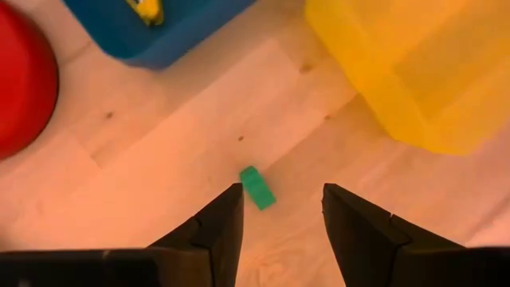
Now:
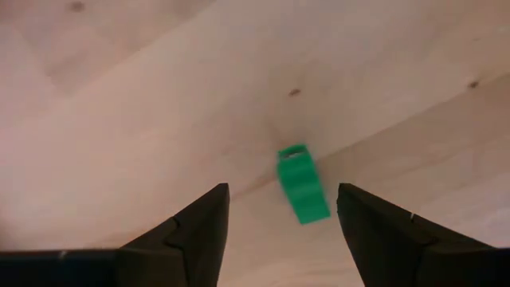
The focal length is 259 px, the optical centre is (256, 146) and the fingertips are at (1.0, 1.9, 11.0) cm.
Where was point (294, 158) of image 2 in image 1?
[247, 172]
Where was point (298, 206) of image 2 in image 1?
[256, 199]
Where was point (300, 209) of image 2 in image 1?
[258, 200]
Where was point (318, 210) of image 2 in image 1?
[269, 200]
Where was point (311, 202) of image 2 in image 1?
[263, 195]
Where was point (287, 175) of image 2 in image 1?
[245, 181]
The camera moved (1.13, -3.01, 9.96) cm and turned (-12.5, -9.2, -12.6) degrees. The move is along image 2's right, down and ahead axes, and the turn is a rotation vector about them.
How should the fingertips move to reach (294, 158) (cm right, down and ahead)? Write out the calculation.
Match in image 1: (247, 172)
Lens distortion: small
Without the rotation = (247, 172) rotated by (12.5, 9.2, 12.6) degrees = (289, 118)
Disparity in y = 118 − 158 = -40 px
Pixels from centre = 118 − 146 = -28 px
Depth = (focal length × move down − pixels from centre × move ahead) / disparity = (259 × (-3.01) − (-28) × 9.96) / (-40) = (-779.59 − (-278.88)) / (-40) = -500.71 / (-40) = 12.5 cm
Right of the camera = (x − centre x) × depth / focal length = (294 − 256) × 12.5 / 259 = 1.8 cm
Down from the camera = (y − centre y) × depth / focal length = (158 − 146) × 12.5 / 259 = 0.6 cm
Offset = (right, down, depth) − fingertips = (1.8, 0.6, 12.5) − (1.0, 1.9, 11.0) = (0.8, -1.3, 1.5) cm
Between the fingers? no
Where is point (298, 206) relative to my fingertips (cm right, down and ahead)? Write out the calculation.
Match in image 1: (256, 199)
Lens distortion: small
Without the rotation = (256, 199) rotated by (12.5, 9.2, 12.6) degrees = (292, 146)
Disparity in y = 146 − 206 = -60 px
Pixels from centre = 146 − 146 = 0 px
Depth = (focal length × move down − pixels from centre × move ahead) / disparity = (259 × (-3.01) − 0 × 9.96) / (-60) = (-779.59 − 0) / (-60) = -779.59 / (-60) = 13.0 cm
Right of the camera = (x − centre x) × depth / focal length = (298 − 256) × 13.0 / 259 = 2.1 cm
Down from the camera = (y − centre y) × depth / focal length = (206 − 146) × 13.0 / 259 = 3.0 cm
Offset = (right, down, depth) − fingertips = (2.1, 3.0, 13.0) − (1.0, 1.9, 11.0) = (1.1, 1.1, 2.0) cm
Between the fingers? no
